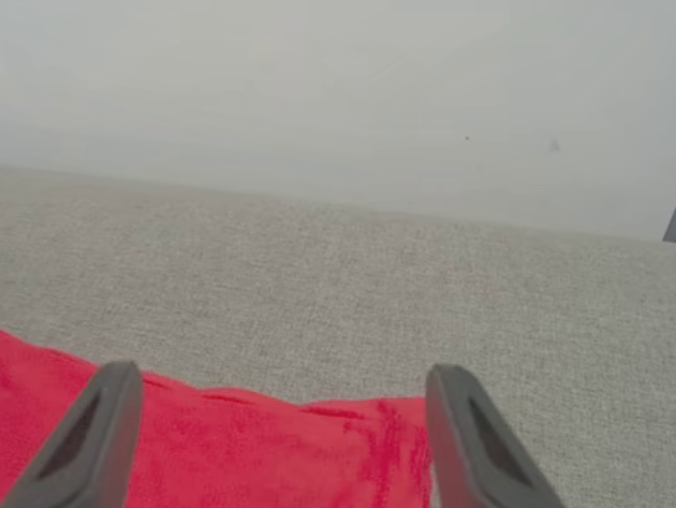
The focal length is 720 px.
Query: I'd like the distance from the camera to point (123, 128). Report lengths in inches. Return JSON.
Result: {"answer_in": 24.3}
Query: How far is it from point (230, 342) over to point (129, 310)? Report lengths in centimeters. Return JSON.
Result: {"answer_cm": 5.3}
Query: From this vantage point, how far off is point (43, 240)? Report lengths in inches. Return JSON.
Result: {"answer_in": 15.0}
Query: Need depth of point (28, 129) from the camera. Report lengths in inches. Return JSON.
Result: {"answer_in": 24.7}
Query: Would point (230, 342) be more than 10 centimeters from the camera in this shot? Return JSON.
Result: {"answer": true}
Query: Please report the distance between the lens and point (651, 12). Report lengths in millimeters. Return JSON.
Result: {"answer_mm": 516}
